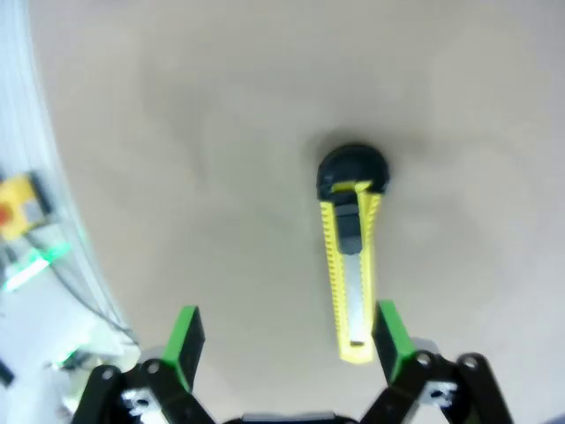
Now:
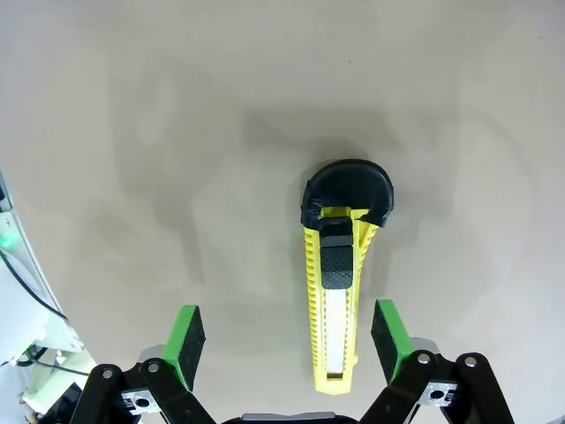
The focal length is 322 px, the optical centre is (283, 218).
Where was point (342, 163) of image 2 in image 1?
[345, 147]
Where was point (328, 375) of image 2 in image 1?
[351, 342]
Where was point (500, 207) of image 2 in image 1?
[488, 177]
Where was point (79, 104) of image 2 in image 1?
[134, 115]
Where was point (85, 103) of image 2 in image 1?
[139, 114]
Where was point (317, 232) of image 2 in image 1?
[330, 204]
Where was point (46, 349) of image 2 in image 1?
[90, 354]
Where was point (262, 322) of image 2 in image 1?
[291, 293]
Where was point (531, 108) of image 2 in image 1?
[503, 88]
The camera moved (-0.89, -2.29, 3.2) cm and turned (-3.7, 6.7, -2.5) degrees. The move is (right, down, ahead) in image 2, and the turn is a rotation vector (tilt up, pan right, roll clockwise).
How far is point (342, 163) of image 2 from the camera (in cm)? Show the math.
Same point in image 1: (345, 147)
Lens distortion: small
With the camera's turn undone = (345, 147) rotated by (3.7, -6.7, 2.5) degrees = (311, 128)
Parallax in y = 128 - 163 = -35 px
Pixels from centre = 128 - 218 = -90 px
Depth = (focal length * move down - pixels from centre * move ahead) / parallax = (322 * (-2.29) - (-90) * 3.2) / (-35) = (-737.38 - (-288)) / (-35) = -449.38 / (-35) = 12.8 cm
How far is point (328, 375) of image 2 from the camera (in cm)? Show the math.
Same point in image 1: (351, 342)
Lens distortion: too large to triangulate
Depth by eye: about 17.8 cm
